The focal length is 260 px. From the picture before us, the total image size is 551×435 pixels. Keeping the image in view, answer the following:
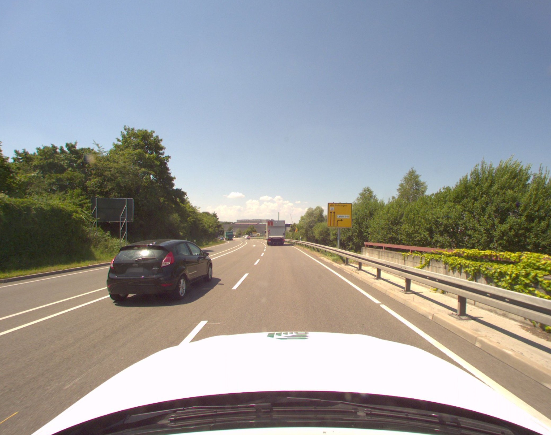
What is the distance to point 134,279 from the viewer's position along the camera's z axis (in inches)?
192

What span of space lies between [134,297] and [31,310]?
2619 mm

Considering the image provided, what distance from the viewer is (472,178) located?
1660 centimetres

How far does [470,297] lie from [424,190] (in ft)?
89.3

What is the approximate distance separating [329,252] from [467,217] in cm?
870

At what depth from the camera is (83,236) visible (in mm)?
15953

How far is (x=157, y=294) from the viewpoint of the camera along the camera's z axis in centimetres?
517

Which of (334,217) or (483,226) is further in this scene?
(334,217)

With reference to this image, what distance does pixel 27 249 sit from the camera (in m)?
12.7

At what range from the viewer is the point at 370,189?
123 feet

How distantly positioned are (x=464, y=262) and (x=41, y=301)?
395 inches

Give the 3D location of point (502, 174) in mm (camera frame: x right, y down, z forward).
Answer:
(13903, -2598, 15443)

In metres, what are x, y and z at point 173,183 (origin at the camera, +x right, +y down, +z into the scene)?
(-10.59, -3.45, 27.47)

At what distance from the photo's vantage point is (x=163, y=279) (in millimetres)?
5299

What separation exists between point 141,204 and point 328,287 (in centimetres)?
2235

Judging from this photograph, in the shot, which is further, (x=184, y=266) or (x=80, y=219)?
(x=80, y=219)

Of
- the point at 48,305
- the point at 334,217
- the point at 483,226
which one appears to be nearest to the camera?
the point at 48,305

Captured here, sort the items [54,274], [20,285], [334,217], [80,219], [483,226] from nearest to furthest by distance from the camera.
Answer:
1. [20,285]
2. [54,274]
3. [483,226]
4. [80,219]
5. [334,217]

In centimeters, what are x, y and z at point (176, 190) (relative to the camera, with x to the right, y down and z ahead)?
(-1002, -266, 2690)

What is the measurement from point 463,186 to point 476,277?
1398cm

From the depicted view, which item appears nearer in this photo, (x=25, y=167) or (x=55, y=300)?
(x=55, y=300)

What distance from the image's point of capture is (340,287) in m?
7.18

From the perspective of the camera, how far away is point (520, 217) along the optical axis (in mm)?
13386
